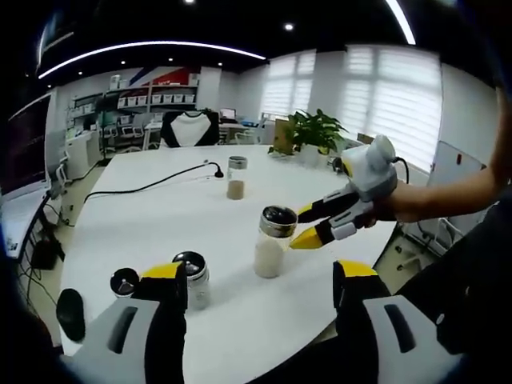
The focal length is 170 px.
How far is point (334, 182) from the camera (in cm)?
79.7
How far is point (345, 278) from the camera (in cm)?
8.0
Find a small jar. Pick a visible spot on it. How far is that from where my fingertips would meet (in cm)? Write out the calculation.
Where the fingertips would meet: at (258, 255), depth ~ 12.4 cm
Small jar: at (278, 220), depth ~ 22.4 cm
Forward = object depth - fingertip depth = 22.4 - 12.4 = 10.0 cm
Right of the fingertips ~ 2.5 cm
Down from the fingertips ~ -1.0 cm
Total distance = sqrt(forward**2 + right**2 + down**2) = sqrt(10.0**2 + 2.5**2 + (-1.0)**2) = 10.4 cm
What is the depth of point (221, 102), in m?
4.662
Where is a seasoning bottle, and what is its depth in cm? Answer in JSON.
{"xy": [196, 268], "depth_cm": 16.7}
